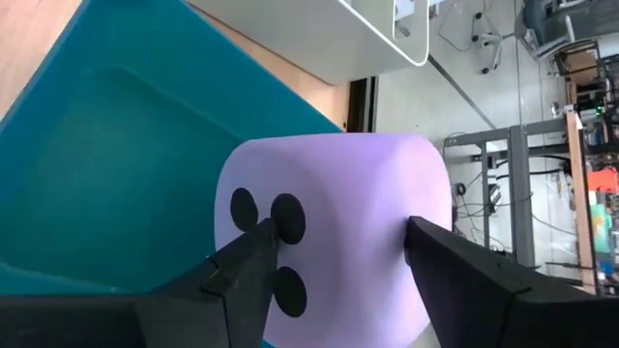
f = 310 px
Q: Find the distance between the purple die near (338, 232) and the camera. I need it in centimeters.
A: The camera is 8.6 cm from the purple die near (338, 232).
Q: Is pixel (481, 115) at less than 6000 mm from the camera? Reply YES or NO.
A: YES
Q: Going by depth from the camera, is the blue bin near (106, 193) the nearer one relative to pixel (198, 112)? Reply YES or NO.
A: YES
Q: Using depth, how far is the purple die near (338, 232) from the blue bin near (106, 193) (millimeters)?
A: It's about 133 mm.
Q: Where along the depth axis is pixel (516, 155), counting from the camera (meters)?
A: 2.154 m from the camera.
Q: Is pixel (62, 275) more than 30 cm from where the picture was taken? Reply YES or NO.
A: NO
